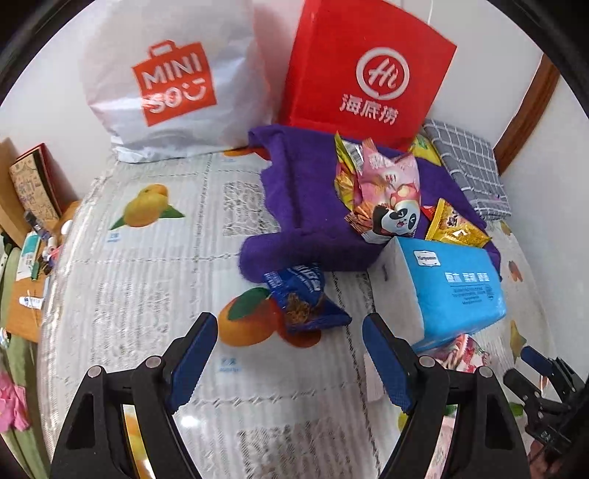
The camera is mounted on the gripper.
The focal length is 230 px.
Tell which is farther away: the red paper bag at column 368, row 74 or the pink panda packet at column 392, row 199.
The red paper bag

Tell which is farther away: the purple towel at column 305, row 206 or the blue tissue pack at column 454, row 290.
The purple towel

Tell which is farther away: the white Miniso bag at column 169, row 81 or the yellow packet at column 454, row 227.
The yellow packet

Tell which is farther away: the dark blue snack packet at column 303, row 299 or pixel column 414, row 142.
Pixel column 414, row 142

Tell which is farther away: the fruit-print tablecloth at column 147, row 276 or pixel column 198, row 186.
Pixel column 198, row 186

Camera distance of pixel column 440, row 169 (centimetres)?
33.8 centimetres

